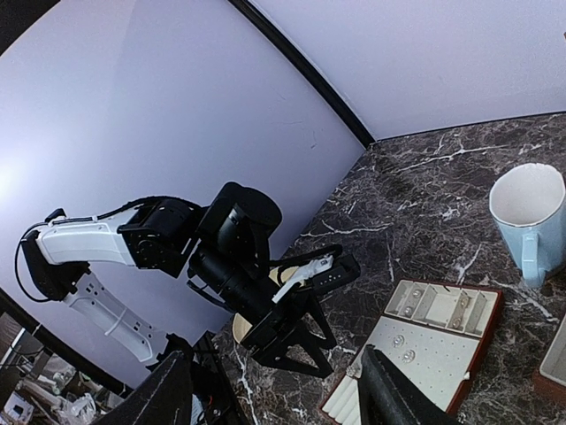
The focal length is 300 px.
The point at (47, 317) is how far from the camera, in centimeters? 57.7 cm.
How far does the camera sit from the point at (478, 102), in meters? 0.496 m.
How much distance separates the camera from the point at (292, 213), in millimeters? 814 mm.
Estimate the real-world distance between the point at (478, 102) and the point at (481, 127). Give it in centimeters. 5.5 cm.
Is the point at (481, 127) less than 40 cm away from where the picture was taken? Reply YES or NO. NO.
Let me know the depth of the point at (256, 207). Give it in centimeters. 31.0 cm.
